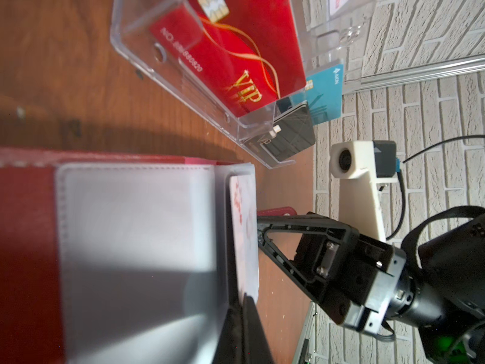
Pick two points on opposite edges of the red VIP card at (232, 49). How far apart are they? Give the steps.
Physical size: about 5.2 cm
Edges: (189, 69), (293, 22)
Size in the image = sqrt((293 - 189)^2 + (69 - 22)^2) = 114 px
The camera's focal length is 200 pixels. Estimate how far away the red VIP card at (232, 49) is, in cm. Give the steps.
Depth = focal length * physical size / size in the image = 200 * 5.2 / 114 = 9.1 cm
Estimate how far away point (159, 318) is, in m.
0.079
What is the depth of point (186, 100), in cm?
10.5
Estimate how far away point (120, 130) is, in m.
0.073
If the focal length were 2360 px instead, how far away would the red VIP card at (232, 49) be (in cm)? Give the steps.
Depth = focal length * physical size / size in the image = 2360 * 5.2 / 114 = 107.6 cm
